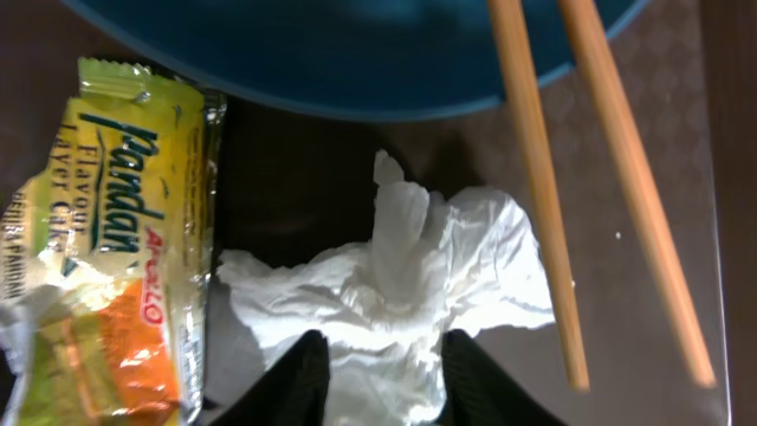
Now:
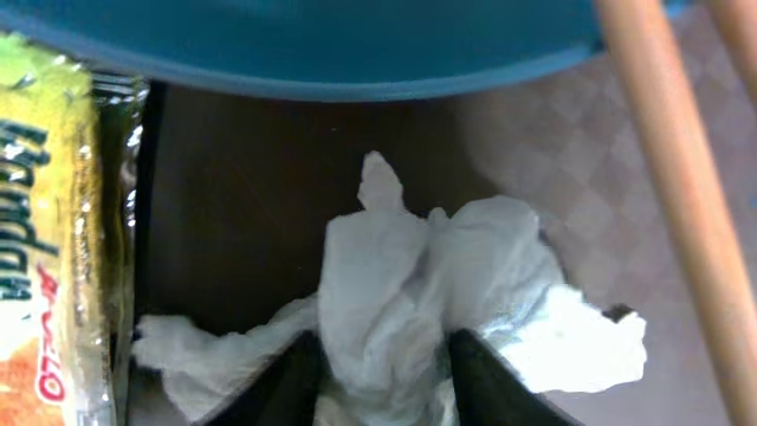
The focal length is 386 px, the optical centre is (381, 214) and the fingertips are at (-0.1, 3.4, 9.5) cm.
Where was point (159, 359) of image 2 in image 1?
[232, 279]
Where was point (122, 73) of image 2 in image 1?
[210, 93]
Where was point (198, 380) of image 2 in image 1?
[256, 299]
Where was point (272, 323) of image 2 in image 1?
[312, 263]
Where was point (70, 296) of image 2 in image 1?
[180, 244]
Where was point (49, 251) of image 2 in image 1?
[155, 216]
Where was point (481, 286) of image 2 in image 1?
[477, 240]
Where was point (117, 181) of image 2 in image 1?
[206, 167]
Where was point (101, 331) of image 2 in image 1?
[198, 270]
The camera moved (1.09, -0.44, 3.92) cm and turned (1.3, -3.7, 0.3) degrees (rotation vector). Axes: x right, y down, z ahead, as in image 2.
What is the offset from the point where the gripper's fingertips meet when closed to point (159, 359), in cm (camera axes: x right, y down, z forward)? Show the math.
In image 1: (232, 279)
Lens distortion: small
With the camera's turn undone = (232, 279) rotated by (-1.3, 3.7, -0.3) degrees = (260, 287)
Parallax in x = 260 − 159 = 101 px
Pixels from centre = 260 − 381 = -121 px
Depth = (focal length × move right − pixels from centre × move ahead) ÷ parallax = (386 × 1.09 − (-121) × 3.92) ÷ 101 = (420.74 − (-474.32)) ÷ 101 = 895.06 ÷ 101 = 8.9 cm
Right of the camera = (x − centre x) × depth ÷ focal length = (159 − 381) × 8.9 ÷ 386 = -5.1 cm
Down from the camera = (y − centre y) × depth ÷ focal length = (359 − 214) × 8.9 ÷ 386 = 3.3 cm
Offset = (right, down, depth) − fingertips = (-5.1, 3.3, 8.9) − (-0.1, 3.4, 9.5) = (-5.0, -0.1, -0.6) cm
If I closed now, would that point be between the fingertips? no
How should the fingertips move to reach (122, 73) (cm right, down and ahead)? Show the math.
In image 1: (210, 93)
Lens distortion: small
With the camera's turn undone = (210, 93) rotated by (-1.3, 3.7, -0.3) degrees = (239, 106)
Parallax in x = 239 − 122 = 117 px
Pixels from centre = 239 − 381 = -142 px
Depth = (focal length × move right − pixels from centre × move ahead) ÷ parallax = (386 × 1.09 − (-142) × 3.92) ÷ 117 = (420.74 − (-556.64)) ÷ 117 = 977.38 ÷ 117 = 8.4 cm
Right of the camera = (x − centre x) × depth ÷ focal length = (122 − 381) × 8.4 ÷ 386 = -5.6 cm
Down from the camera = (y − centre y) × depth ÷ focal length = (73 − 214) × 8.4 ÷ 386 = -3.1 cm
Offset = (right, down, depth) − fingertips = (-5.6, -3.1, 8.4) − (-0.1, 3.4, 9.5) = (-5.5, -6.5, -1.1) cm
If I closed now, would that point be between the fingertips? no
